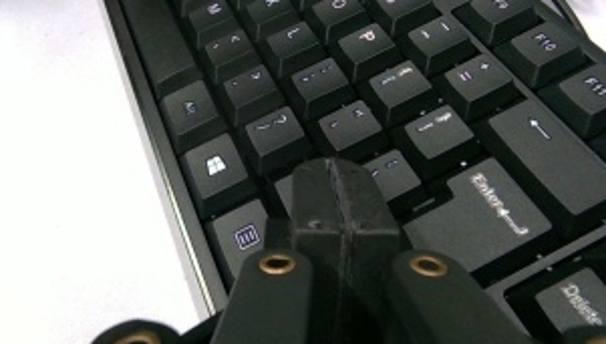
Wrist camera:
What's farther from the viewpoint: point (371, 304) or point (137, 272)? point (137, 272)
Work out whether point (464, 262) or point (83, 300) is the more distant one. point (83, 300)
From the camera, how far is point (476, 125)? 4.7 inches
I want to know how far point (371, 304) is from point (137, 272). 3.2 inches
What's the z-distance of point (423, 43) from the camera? 5.2 inches
